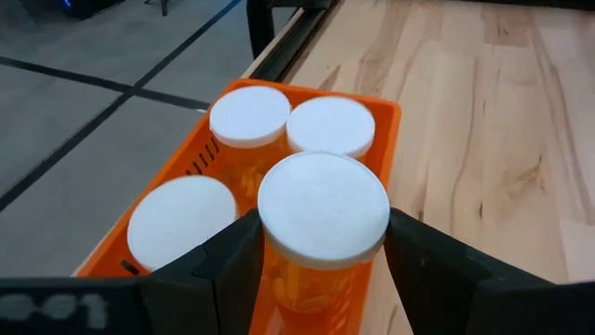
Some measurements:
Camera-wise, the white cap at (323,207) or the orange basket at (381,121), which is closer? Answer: the white cap
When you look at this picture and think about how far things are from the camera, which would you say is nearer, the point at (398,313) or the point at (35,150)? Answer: the point at (398,313)
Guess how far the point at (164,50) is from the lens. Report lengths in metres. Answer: approx. 1.99 metres
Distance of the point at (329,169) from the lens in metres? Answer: approx. 0.11 metres
